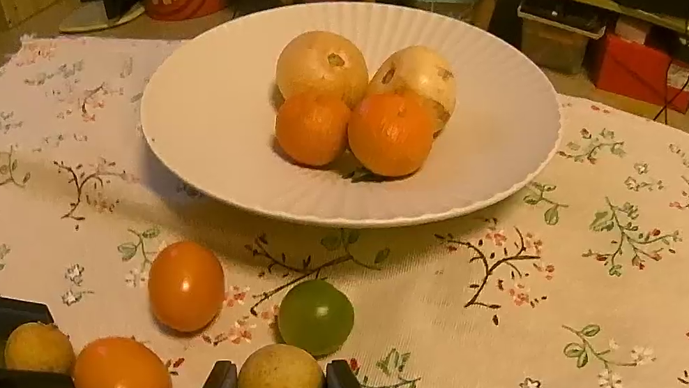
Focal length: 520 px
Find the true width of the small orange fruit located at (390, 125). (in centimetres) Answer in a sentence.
To fit around the small orange fruit located at (390, 125), the fingers should spread 3.7 cm.
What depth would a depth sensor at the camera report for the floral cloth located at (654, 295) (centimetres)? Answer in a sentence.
The z-distance from the camera to the floral cloth located at (654, 295) is 18.2 cm.
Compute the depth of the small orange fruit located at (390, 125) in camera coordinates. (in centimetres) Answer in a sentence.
From where the picture was taken, the small orange fruit located at (390, 125) is about 21.5 cm away.
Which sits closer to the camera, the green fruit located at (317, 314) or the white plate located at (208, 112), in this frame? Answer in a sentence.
Between the green fruit located at (317, 314) and the white plate located at (208, 112), the one closer to the camera is the green fruit.
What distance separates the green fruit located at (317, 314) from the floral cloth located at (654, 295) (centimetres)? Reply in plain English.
Straight-line distance, the green fruit located at (317, 314) to the floral cloth located at (654, 295): 14.9 cm.
